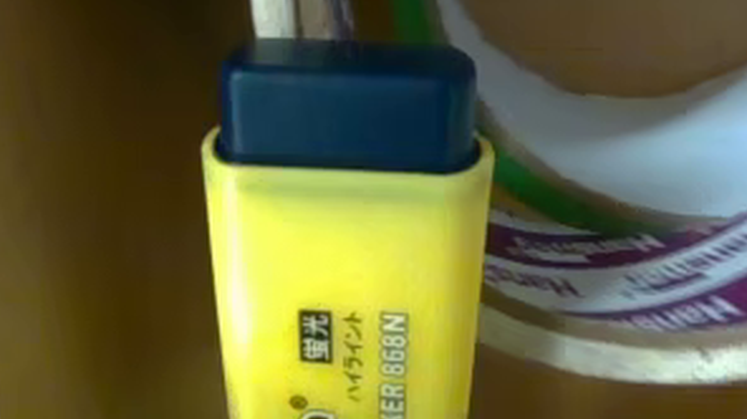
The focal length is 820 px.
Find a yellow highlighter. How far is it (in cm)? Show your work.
Location: (349, 157)
Edges: (223, 343), (473, 343)
Span in pixels = 473 - 223 = 250 px
Real span ≈ 2.2 cm
Distance from the camera = focal length · real span / span in pixels = 820 · 2.2 / 250 = 7.2 cm
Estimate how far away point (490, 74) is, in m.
0.15
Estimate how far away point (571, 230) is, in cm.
12.2
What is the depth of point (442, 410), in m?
0.07
